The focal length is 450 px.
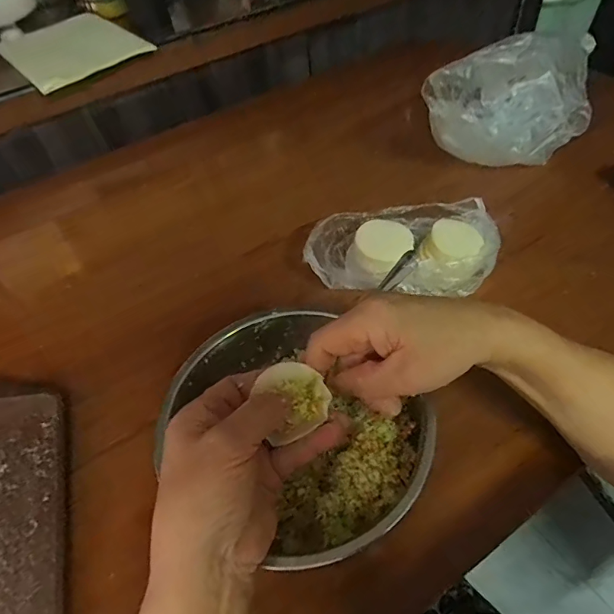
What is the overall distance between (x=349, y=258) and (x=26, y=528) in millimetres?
370

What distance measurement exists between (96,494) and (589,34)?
202.7 cm

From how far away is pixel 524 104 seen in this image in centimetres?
58.8

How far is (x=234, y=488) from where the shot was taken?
225 mm

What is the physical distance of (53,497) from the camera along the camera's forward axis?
1.200 feet

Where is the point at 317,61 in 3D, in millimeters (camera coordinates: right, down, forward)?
(26, -528, 985)

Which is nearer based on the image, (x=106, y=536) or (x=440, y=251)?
(x=106, y=536)

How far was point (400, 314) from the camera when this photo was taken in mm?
269

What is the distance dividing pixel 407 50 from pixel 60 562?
43.60 inches

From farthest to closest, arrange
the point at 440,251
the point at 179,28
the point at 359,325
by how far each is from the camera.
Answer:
1. the point at 179,28
2. the point at 440,251
3. the point at 359,325

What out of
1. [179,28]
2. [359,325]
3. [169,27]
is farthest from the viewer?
[179,28]

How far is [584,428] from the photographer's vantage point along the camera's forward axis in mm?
306

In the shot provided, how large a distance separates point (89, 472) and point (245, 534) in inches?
8.71

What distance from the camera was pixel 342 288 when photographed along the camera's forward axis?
468mm

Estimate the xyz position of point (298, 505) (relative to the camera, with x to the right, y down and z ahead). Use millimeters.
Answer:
(-5, 136, 300)

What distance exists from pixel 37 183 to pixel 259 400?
77.6 centimetres

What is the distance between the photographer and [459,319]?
27.6 cm

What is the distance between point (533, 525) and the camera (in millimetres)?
1024

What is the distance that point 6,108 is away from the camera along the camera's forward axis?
0.72 metres

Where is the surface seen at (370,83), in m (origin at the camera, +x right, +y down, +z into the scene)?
(0.150, -0.512, 1.045)

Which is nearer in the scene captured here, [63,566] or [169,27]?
[63,566]

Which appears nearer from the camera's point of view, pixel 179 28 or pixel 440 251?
pixel 440 251

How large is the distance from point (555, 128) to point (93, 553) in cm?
70.3
